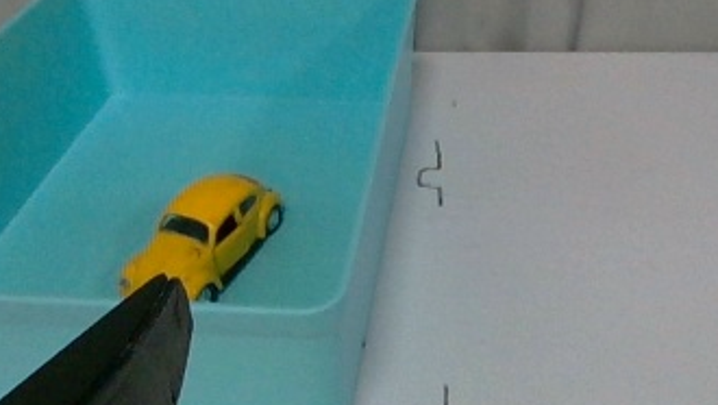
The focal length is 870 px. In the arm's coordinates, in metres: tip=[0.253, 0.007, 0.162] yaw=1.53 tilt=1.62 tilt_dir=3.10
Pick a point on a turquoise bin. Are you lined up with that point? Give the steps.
Turquoise bin: pixel (305, 377)
Where the gripper would land, going straight down: below the image
Error right in the image ≈ -0.057 m
Error up in the image ≈ 0.162 m
Image right, in the arm's axes = (cos(yaw), sin(yaw)) = (cos(1.53), sin(1.53)) = (0.041, 0.999)
Image up, in the arm's axes = (-sin(yaw), cos(yaw)) = (-0.999, 0.041)
Move = error right × image right + error up × image up = -0.057 × (0.041, 0.999) + 0.162 × (-0.999, 0.041) = (-0.164, -0.050) m
Goal = tip + move = (0.253, 0.007) + (-0.164, -0.050) = (0.089, -0.043) m
Length of the move = √((-0.164)² + (-0.050)²) = 0.171 m
Lined up (within 0.02 m)? 0.171 ≥ 0.02, so no
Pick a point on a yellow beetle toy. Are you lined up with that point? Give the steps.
Yellow beetle toy: pixel (203, 234)
Where the gripper would land, going straight down: below the image
Error right in the image ≈ -0.121 m
Error up in the image ≈ 0.263 m
Image right, in the arm's axes = (cos(yaw), sin(yaw)) = (cos(1.53), sin(1.53)) = (0.041, 0.999)
Image up, in the arm's axes = (-sin(yaw), cos(yaw)) = (-0.999, 0.041)
Move = error right × image right + error up × image up = -0.121 × (0.041, 0.999) + 0.263 × (-0.999, 0.041) = (-0.268, -0.110) m
Goal = tip + move = (0.253, 0.007) + (-0.268, -0.110) = (-0.015, -0.103) m
Length of the move = √((-0.268)² + (-0.110)²) = 0.290 m
Lined up (within 0.02 m)? 0.290 ≥ 0.02, so no
